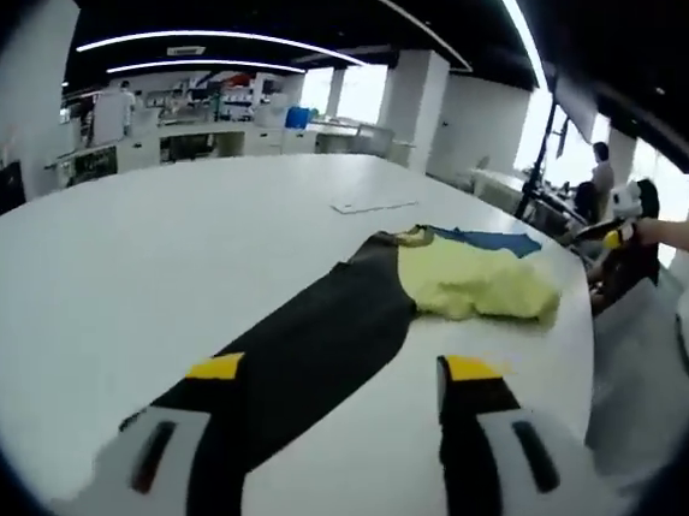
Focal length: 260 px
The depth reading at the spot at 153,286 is 248 millimeters.
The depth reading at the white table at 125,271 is 252 millimeters.
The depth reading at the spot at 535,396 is 200 millimeters.
